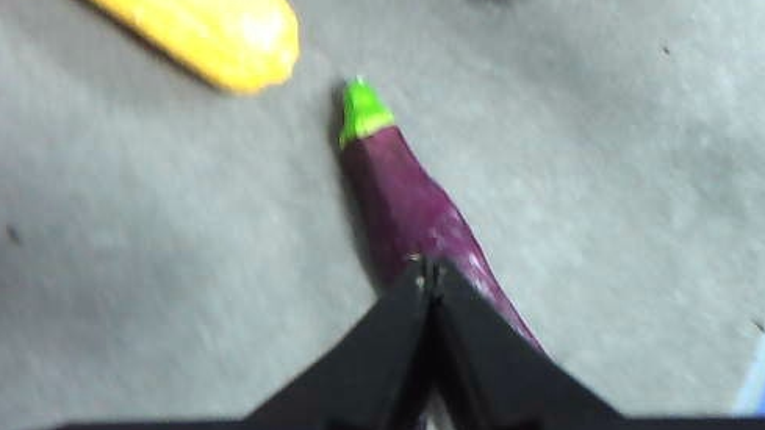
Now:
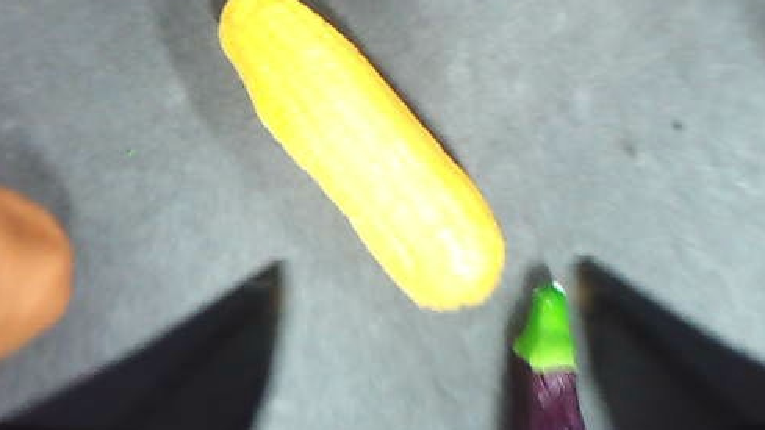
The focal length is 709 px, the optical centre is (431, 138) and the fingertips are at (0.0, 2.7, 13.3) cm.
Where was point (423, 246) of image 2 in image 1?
[215, 7]
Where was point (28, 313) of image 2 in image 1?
out of view
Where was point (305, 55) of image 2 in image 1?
out of view
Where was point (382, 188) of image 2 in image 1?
out of view
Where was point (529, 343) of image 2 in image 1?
[351, 124]
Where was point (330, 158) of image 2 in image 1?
out of view
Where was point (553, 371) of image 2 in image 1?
[378, 130]
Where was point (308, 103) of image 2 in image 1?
out of view
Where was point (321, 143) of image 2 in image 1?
out of view
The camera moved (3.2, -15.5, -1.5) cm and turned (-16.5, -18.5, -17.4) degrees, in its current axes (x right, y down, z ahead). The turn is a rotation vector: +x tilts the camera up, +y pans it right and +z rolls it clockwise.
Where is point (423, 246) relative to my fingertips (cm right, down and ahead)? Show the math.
In image 1: (215, 7)
Lens distortion: small
With the camera's turn undone = (215, 7) rotated by (16.5, 18.5, 17.4) degrees = (523, -242)
Disparity in y = -242 − 246 = -488 px
Pixels from centre = -242 − 138 = -380 px
Depth = (focal length × move down − pixels from centre × move ahead) / disparity = (709 × (-15.5) − (-380) × (-1.5)) / (-488) = (-10989.5 − 570) / (-488) = -11559.5 / (-488) = 23.7 cm
Right of the camera = (x − centre x) × depth / focal length = (423 − 431) × 23.7 / 709 = -0.3 cm
Down from the camera = (y − centre y) × depth / focal length = (246 − 138) × 23.7 / 709 = 3.6 cm
Offset = (right, down, depth) − fingertips = (-0.3, 3.6, 23.7) − (0.0, 2.7, 13.3) = (-0.3, 0.9, 10.4) cm
Would closing now pinch that exact spot? no
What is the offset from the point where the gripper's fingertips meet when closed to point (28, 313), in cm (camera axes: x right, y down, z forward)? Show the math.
In image 1: out of view, so can't triangulate
Depth ≈ 21.4 cm
Right of the camera ≈ -12.0 cm
Down from the camera ≈ 5.2 cm
Offset = (right, down, depth) − fingertips = (-12.0, 5.2, 21.4) − (0.0, 2.7, 13.3) = (-12.0, 2.5, 8.1) cm
Would closing now pinch that exact spot? no
